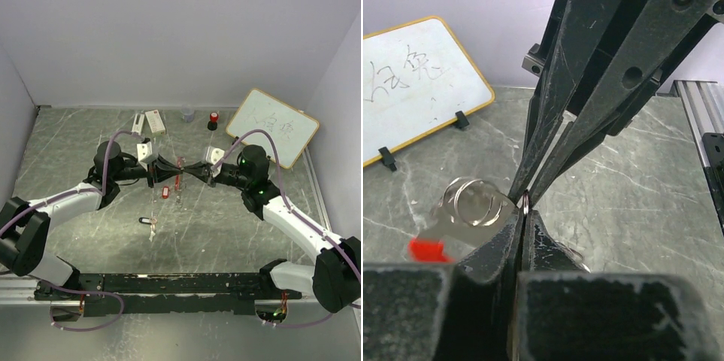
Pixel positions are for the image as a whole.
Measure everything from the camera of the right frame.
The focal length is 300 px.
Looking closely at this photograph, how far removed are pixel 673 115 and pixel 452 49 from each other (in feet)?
1.50

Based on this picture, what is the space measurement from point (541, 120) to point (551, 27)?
6.9 centimetres

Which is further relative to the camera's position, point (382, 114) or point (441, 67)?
point (441, 67)

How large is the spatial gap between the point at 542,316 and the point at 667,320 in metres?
0.01

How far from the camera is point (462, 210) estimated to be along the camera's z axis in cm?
15.8

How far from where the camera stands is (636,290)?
0.03 m

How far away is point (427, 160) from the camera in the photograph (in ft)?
1.67

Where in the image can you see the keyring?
(525, 201)

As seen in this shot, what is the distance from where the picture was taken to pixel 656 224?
415 mm

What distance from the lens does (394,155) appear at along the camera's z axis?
1.693 feet

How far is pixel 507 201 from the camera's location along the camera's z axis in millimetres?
150

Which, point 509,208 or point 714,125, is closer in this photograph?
point 509,208

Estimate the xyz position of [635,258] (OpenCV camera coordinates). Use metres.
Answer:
(0.119, 0.101, 0.380)

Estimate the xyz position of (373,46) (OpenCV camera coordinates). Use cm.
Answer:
(-30.6, -24.1, 52.0)

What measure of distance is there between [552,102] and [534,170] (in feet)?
0.11

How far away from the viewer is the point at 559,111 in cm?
13.6

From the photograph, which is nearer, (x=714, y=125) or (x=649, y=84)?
(x=649, y=84)

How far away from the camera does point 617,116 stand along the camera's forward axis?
0.561ft
